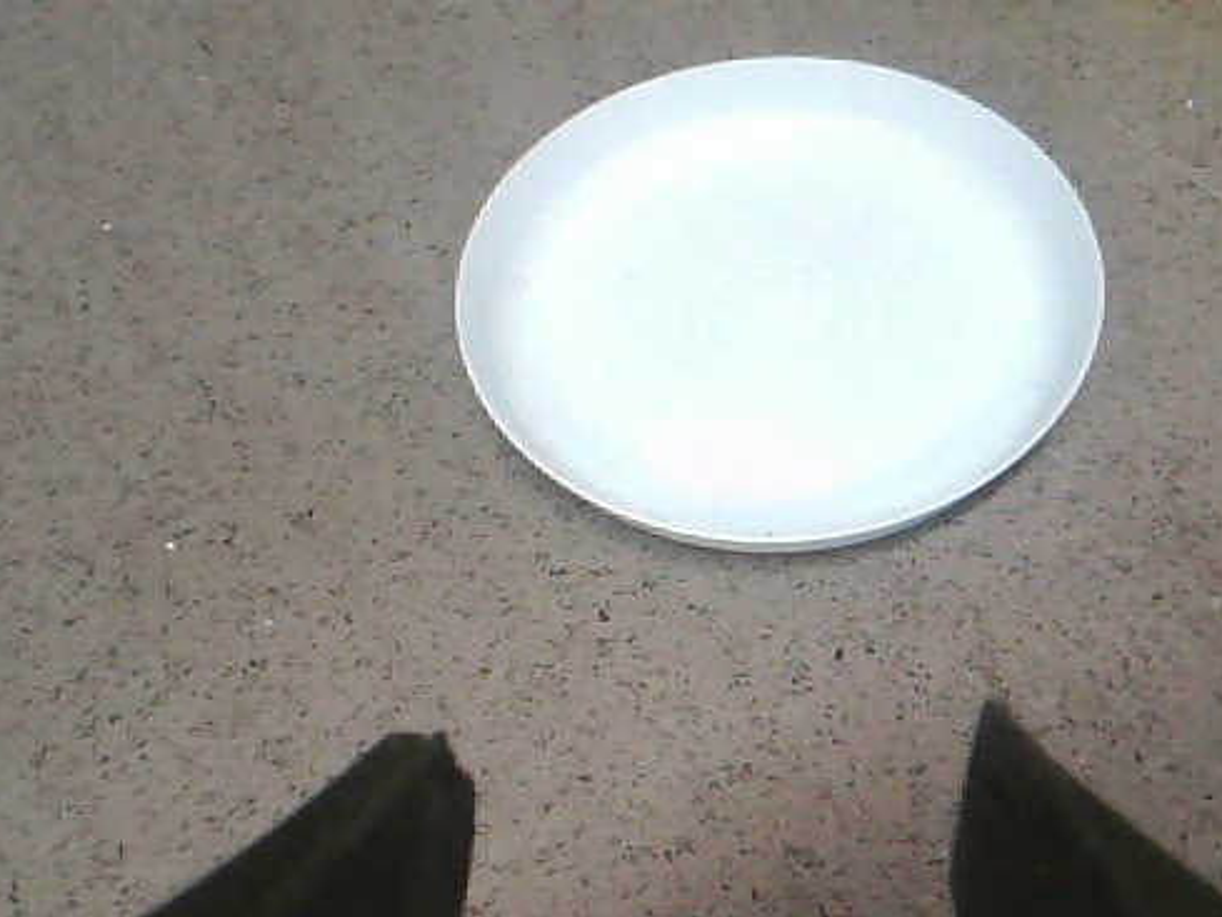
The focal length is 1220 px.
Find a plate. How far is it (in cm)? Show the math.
Location: (783, 301)
Edges: (456, 306), (1103, 306)
Apparent size = 1103 - 456 = 647 px
Physical size ≈ 18.2 cm
Distance = focal length × physical size / apparent size = 1220 × 18.2 / 647 = 34.3 cm
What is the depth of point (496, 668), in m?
0.31
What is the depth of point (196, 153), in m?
0.42
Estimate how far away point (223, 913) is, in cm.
8.2
